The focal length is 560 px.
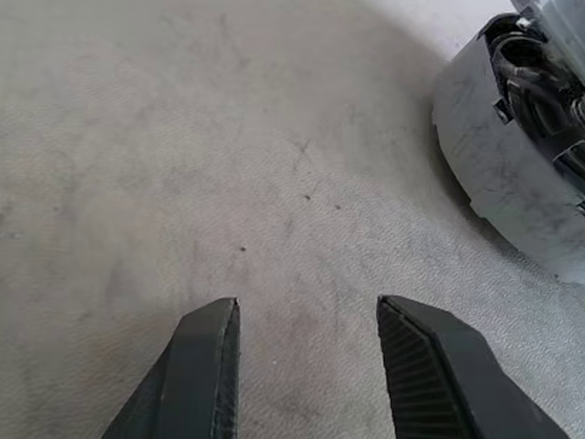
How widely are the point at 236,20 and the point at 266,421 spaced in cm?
11.7

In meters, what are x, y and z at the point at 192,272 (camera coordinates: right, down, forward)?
(-0.020, 0.011, 0.113)

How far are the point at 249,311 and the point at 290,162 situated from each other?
46 mm

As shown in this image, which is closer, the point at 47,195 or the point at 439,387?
the point at 439,387

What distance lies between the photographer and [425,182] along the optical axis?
17.0cm

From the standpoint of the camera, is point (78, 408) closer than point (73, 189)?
Yes

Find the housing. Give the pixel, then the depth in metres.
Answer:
(517, 162), 0.167 metres

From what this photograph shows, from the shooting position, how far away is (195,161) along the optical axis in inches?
5.10

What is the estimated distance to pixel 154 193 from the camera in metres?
0.12

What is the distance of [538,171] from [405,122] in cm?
4.2

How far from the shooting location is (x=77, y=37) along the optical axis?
13.3 centimetres

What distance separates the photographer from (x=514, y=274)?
17.6 cm

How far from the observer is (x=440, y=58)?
229 millimetres

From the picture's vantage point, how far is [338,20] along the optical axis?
0.652 ft

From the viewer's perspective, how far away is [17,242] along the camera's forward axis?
0.319ft

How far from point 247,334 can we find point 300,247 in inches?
1.14

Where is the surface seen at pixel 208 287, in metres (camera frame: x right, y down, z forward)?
(-0.017, 0.014, 0.113)
